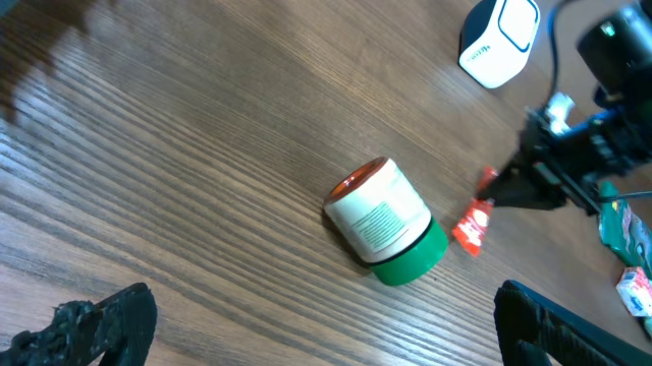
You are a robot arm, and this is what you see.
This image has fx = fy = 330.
- How far from the tips of my gripper is the red sachet in centimeters? Digits only.
= 30.2
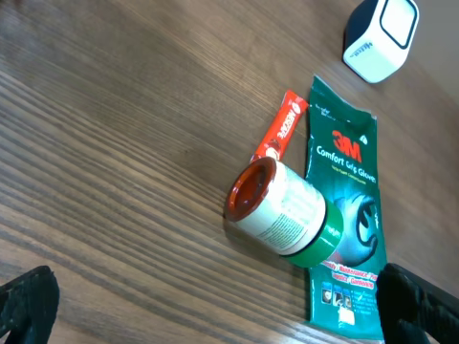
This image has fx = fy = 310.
- How far from the tips of my gripper is the orange-and-white packet at column 273, row 143 in centimeters? Digits only.
= 24.9
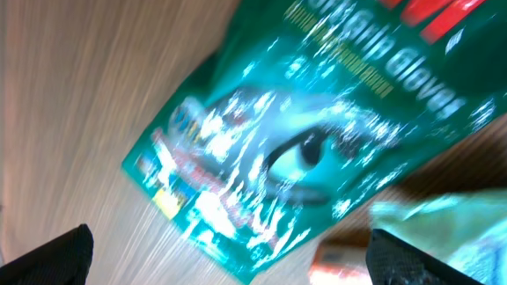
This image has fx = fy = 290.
- How far from the tips of my gripper is the teal packet in centimeters? Digits only.
= 10.0
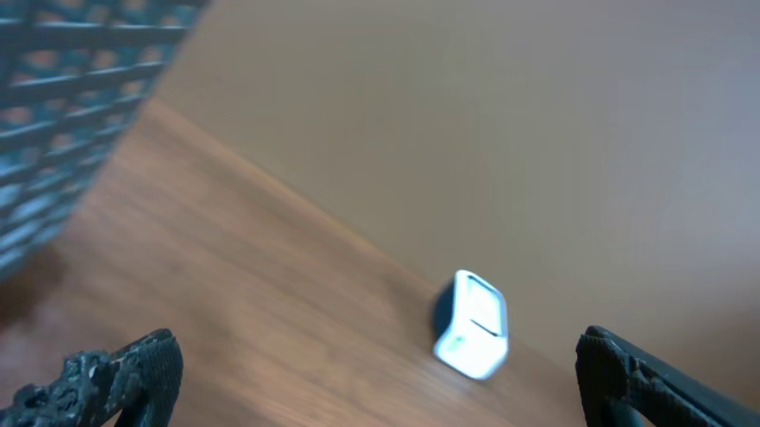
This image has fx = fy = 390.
- How far from the tips of my gripper is the grey basket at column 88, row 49 in centimeters? Digits only.
= 15.2
